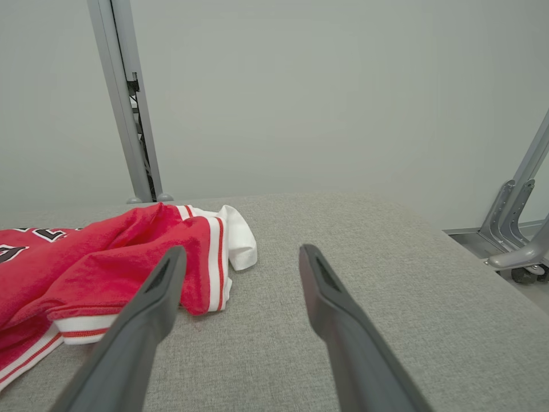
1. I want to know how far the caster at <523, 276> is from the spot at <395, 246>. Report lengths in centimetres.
Roughly 69.8 cm.
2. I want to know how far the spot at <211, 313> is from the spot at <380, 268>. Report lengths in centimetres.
Roughly 16.7 cm.
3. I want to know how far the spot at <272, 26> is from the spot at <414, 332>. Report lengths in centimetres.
Roughly 52.6 cm.
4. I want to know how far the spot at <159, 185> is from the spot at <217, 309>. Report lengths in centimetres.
Roughly 48.3 cm.
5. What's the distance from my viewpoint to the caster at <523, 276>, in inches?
Roughly 30.9 in.
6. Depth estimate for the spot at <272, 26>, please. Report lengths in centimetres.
Roughly 51.5 cm.
